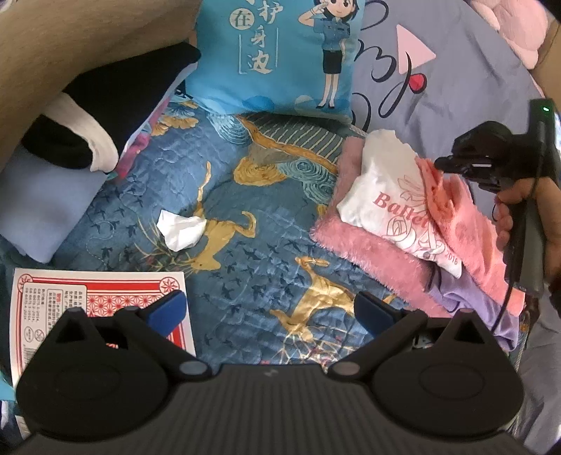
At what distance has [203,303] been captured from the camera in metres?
0.24

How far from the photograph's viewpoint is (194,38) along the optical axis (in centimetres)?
26.0

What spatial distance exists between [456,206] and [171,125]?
1.282 feet

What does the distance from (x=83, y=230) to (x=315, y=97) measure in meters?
0.37

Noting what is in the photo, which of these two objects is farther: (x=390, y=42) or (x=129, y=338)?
(x=390, y=42)

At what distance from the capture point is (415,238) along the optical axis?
267mm

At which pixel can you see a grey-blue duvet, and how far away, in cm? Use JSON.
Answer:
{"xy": [456, 88], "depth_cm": 38.7}

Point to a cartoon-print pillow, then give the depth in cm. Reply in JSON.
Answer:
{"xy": [277, 53], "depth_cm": 30.7}

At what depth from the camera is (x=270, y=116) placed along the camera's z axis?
44.4cm

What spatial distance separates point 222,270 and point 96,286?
0.419ft

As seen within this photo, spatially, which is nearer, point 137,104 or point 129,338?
point 129,338

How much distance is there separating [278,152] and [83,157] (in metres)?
0.29

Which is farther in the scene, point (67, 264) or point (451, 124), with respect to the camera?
point (451, 124)

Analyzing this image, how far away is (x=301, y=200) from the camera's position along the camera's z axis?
347 millimetres

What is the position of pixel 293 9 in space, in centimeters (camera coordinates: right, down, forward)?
(3.2, -30.8, 26.8)

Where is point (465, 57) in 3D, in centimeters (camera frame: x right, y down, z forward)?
(40.0, -36.2, 34.1)

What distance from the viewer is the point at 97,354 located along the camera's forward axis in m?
0.06

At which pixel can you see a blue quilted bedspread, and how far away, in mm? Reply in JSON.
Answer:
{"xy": [245, 210], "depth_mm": 326}

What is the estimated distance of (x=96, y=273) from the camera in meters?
0.20

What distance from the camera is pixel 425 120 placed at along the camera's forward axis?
450mm
